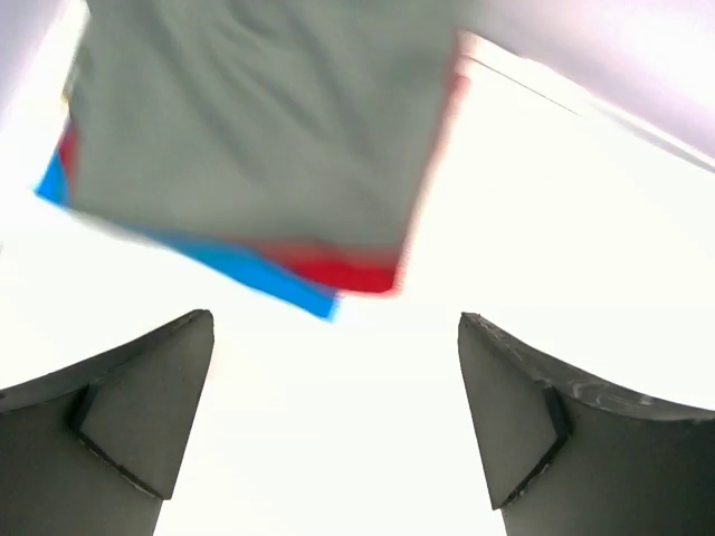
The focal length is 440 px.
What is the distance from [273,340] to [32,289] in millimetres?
174

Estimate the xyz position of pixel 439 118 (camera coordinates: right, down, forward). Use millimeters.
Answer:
(73, -124, 354)

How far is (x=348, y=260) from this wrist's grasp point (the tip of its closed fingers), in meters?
0.190

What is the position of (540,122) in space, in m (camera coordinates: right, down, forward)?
(0.186, -0.146, 0.423)

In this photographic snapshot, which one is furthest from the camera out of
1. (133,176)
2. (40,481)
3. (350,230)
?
(350,230)

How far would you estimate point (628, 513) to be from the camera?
62 millimetres

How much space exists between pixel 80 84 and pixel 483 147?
32.7 centimetres

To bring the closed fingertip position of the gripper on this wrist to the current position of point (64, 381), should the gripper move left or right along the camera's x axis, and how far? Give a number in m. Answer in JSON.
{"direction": "left", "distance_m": 0.051}

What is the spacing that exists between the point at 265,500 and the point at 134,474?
0.954 feet

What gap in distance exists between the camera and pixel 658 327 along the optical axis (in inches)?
18.28

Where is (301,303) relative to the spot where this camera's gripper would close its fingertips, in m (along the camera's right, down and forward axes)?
(-0.033, 0.008, 0.204)

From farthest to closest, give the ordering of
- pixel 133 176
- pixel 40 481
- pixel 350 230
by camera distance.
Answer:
1. pixel 350 230
2. pixel 133 176
3. pixel 40 481

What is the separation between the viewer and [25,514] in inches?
2.74

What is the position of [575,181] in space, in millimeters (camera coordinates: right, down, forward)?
(227, -91, 435)

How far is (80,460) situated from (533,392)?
87mm

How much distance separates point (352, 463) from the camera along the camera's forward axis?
37.2cm

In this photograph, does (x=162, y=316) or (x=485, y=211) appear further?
(x=485, y=211)

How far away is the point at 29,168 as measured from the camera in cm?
30.5

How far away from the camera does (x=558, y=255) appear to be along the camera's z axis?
0.429 meters

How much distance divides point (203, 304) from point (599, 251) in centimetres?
38.4

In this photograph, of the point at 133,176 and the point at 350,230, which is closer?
the point at 133,176

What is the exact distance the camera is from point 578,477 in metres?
0.070

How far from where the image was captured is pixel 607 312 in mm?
445

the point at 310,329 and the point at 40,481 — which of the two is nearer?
the point at 40,481

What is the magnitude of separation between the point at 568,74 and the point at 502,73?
62 mm

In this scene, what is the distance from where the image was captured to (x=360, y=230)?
0.334 meters

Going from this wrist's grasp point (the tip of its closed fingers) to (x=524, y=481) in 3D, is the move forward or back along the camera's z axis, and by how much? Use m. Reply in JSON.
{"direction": "back", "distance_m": 0.058}
